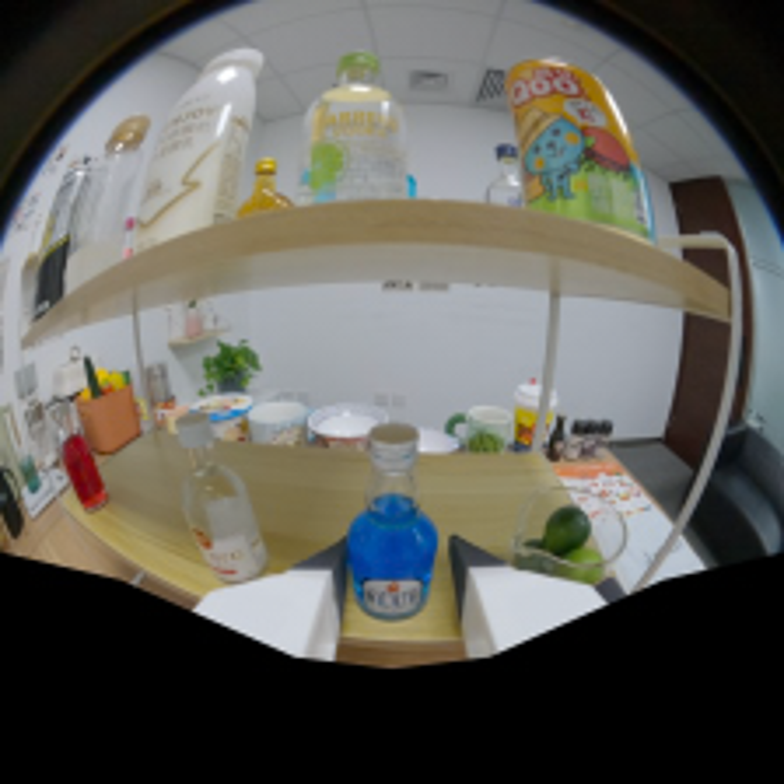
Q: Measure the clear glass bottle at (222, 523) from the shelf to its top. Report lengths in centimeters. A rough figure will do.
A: 10 cm.
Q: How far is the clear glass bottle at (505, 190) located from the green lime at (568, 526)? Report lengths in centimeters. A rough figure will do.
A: 20 cm.
